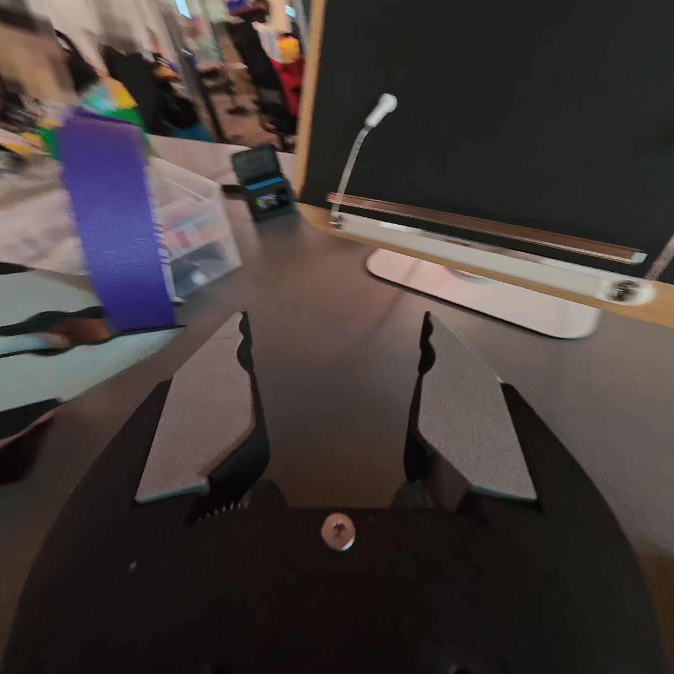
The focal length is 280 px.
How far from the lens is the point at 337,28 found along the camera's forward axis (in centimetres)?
22.1

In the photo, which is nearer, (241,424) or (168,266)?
(241,424)

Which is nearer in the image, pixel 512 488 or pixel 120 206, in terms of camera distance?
pixel 512 488

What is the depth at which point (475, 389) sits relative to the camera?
86mm

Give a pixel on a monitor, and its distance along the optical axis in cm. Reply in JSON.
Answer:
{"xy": [510, 127], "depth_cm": 17.5}

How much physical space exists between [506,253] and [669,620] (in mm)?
196

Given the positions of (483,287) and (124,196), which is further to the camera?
(483,287)

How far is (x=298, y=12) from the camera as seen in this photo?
2.040 ft

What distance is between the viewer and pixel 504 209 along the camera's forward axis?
186 millimetres

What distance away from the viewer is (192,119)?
3603mm

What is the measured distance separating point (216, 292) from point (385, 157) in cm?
24.6

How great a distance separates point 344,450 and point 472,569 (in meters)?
0.167

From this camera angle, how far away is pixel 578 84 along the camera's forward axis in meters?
0.155

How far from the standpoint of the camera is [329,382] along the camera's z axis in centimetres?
24.6

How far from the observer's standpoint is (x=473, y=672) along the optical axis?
0.119 feet

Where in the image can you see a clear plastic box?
(197,233)

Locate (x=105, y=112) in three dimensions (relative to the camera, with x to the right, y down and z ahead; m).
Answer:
(-0.715, -0.692, 0.872)

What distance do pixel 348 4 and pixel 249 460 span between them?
31.6cm

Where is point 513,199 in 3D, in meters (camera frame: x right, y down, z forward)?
(0.113, -0.088, 0.182)

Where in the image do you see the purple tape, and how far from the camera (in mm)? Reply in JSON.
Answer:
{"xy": [113, 226], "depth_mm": 104}
